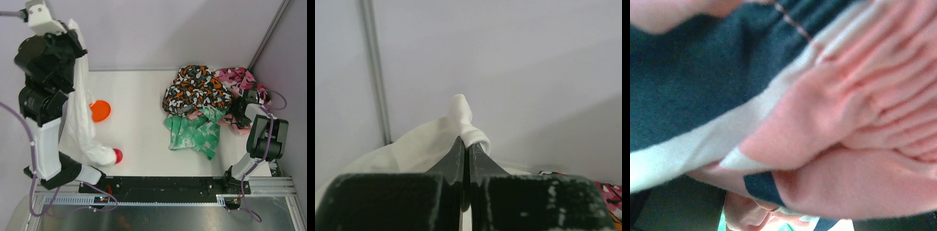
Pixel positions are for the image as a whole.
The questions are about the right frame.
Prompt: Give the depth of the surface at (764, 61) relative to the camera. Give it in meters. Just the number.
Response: 0.044

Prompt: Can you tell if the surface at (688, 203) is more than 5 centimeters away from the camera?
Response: yep

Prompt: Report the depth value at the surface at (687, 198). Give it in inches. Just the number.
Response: 3.2

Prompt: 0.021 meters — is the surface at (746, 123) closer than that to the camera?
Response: nope

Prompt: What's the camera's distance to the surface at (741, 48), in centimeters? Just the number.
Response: 4.4

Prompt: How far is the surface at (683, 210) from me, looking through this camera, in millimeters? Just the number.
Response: 77

